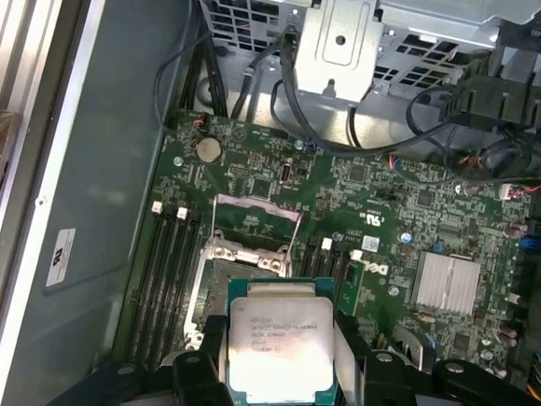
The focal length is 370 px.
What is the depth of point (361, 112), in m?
0.319
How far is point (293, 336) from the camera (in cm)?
15.2
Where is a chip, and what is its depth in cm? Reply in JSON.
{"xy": [426, 196], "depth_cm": 30.0}
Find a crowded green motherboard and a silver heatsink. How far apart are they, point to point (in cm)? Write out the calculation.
Crowded green motherboard: at (379, 232), depth: about 30.0 cm
Silver heatsink: at (447, 280), depth: about 28.5 cm
Difference across the image: about 6.0 cm
Depth difference = 30.0 - 28.5 = 1.5 cm
Straight-line distance = sqrt(difference across the image^2 + depth difference^2) = sqrt(6.0^2 + 1.5^2) = 6.2 cm
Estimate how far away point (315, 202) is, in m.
0.303
